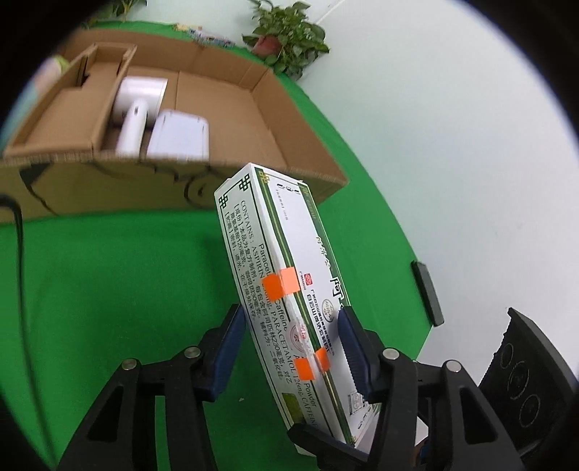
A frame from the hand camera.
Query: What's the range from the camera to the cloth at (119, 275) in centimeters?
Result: 12.9
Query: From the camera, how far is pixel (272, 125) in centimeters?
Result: 35.1
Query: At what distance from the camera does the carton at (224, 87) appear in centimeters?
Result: 34.2
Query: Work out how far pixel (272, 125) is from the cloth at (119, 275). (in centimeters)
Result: 34.1
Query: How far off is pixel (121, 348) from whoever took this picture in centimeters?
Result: 10.8
